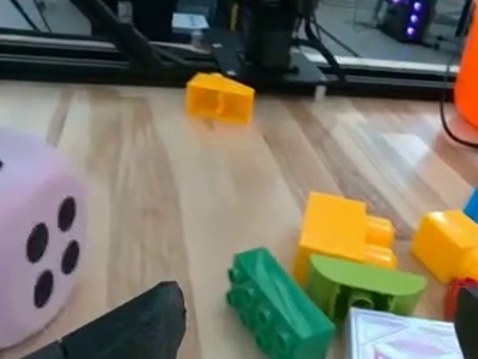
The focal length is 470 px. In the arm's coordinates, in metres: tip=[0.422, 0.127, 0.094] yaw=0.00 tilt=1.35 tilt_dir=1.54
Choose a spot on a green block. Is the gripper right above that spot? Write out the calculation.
Green block: at (280, 309)
Where the gripper would land: below the image
Error right in the image ≈ 0.000 m
Error up in the image ≈ 0.080 m
Image right, in the arm's axes = (cos(yaw), sin(yaw)) = (cos(0.00), sin(0.00)) = (1.000, 0.000)
Image up, in the arm's axes = (-sin(yaw), cos(yaw)) = (0.000, 1.000)
Move = error right * image right + error up * image up = 0.000 * (1.000, 0.000) + 0.080 * (0.000, 1.000) = (0.000, 0.080) m
Goal = tip + move = (0.422, 0.127) + (0.000, 0.080) = (0.422, 0.207) m
Length of the move = sqrt(0.000^2 + 0.080^2) = 0.080 m
Lined up (within 0.02 m)? 0.080 >= 0.02, so no
